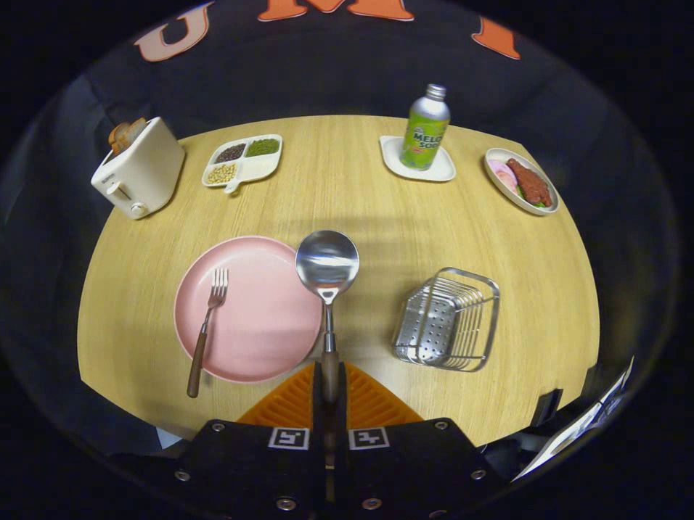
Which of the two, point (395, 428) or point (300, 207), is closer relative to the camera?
point (395, 428)

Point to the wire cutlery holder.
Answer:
(448,319)

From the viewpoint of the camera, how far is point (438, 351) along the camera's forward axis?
25.6 centimetres

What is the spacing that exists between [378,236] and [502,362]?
28.3cm

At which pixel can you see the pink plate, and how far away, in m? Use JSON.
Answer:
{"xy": [248, 307], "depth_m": 0.282}

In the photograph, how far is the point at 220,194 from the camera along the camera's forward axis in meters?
0.379

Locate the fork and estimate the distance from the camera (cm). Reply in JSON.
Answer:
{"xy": [207, 329], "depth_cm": 24.4}

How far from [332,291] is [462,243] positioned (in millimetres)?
260

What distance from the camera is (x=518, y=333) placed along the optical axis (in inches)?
10.73

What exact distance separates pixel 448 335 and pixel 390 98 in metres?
0.654

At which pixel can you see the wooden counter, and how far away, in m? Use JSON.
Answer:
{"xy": [368, 209], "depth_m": 0.359}

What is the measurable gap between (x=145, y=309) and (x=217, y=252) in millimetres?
181

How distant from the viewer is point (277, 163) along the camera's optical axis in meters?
0.389

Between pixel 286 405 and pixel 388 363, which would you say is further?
pixel 388 363

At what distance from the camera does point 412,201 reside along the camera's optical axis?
1.204 ft

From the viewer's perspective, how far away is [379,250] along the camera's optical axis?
1.077 feet

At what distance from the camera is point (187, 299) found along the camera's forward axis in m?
0.269

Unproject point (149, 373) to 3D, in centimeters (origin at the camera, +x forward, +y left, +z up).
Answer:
(23.1, 30.8, -20.3)

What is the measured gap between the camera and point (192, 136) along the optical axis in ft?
1.606

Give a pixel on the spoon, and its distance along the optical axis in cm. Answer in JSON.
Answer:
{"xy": [327, 269], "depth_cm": 16.5}

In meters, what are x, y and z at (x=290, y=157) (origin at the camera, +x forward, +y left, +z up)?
(0.419, 0.107, 0.232)
